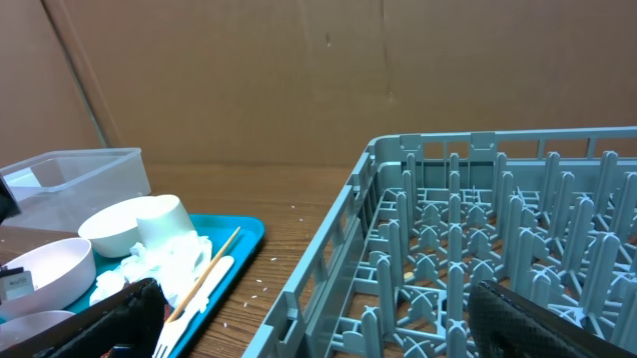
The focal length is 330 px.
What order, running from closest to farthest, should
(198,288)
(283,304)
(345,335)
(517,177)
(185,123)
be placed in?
(283,304)
(345,335)
(198,288)
(517,177)
(185,123)

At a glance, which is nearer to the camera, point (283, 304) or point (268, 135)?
point (283, 304)

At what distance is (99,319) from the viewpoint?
6.8 cm

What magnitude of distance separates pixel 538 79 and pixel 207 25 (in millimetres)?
603

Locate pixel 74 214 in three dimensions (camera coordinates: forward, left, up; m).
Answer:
(0.542, 0.414, -0.060)

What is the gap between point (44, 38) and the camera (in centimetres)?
80.1

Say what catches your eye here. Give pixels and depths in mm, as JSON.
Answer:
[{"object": "grey dishwasher rack", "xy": [399, 160], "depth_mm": 478}]

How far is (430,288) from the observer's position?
0.302 metres

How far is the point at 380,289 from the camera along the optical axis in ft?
0.842

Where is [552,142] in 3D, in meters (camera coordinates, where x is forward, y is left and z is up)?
(0.470, -0.339, 0.053)

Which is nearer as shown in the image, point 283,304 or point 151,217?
point 283,304

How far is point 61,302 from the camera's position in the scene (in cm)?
36.8

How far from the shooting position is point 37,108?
0.800 meters

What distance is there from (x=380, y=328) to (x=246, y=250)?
0.841ft

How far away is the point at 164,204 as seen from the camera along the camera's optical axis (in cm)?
41.9

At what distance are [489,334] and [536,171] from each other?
0.404 m

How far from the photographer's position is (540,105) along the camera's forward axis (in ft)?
1.643

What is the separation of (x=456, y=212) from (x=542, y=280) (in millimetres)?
115
